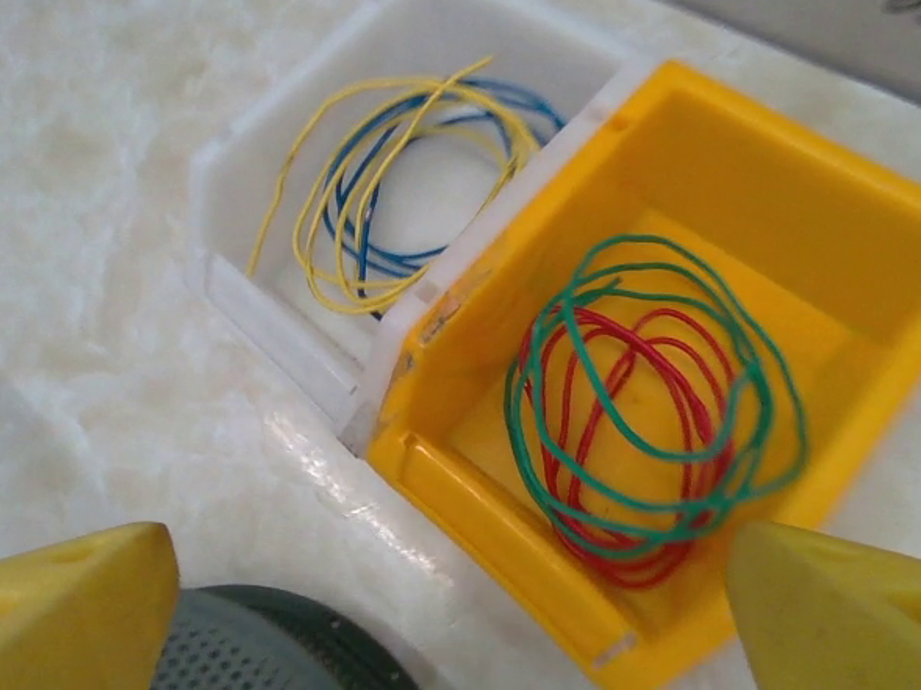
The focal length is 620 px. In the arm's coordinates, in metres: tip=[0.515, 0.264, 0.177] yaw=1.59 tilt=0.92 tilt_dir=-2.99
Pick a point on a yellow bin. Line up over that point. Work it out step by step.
Yellow bin: at (488, 510)
Spot straight below the gripper: (515, 589)
Gap right in the image ≈ -0.008 m
Gap up in the image ≈ 0.023 m
Image right, in the arm's axes = (cos(yaw), sin(yaw)) = (cos(1.59), sin(1.59)) = (-0.019, 1.000)
Image up, in the arm's axes = (-sin(yaw), cos(yaw)) = (-1.000, -0.019)
Move = gap right × image right + gap up × image up = -0.008 × (-0.019, 1.000) + 0.023 × (-1.000, -0.019) = (-0.023, -0.008) m
Target = tip + move = (0.515, 0.264) + (-0.023, -0.008) = (0.492, 0.256) m
Distance to move = √((-0.023)² + (-0.008)²) = 0.024 m
Lined up to begin with (within 0.02 m)? 0.024 ≥ 0.02, so no
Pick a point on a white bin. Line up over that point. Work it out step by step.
White bin: at (277, 323)
Spot straight below the gripper: (515, 589)
Gap right in the image ≈ -0.089 m
Gap up in the image ≈ 0.099 m
Image right, in the arm's axes = (cos(yaw), sin(yaw)) = (cos(1.59), sin(1.59)) = (-0.019, 1.000)
Image up, in the arm's axes = (-sin(yaw), cos(yaw)) = (-1.000, -0.019)
Move = gap right × image right + gap up × image up = -0.089 × (-0.019, 1.000) + 0.099 × (-1.000, -0.019) = (-0.097, -0.091) m
Target = tip + move = (0.515, 0.264) + (-0.097, -0.091) = (0.418, 0.173) m
Distance to move = √((-0.097)² + (-0.091)²) = 0.133 m
Lined up to begin with (within 0.02 m)? 0.133 ≥ 0.02, so no
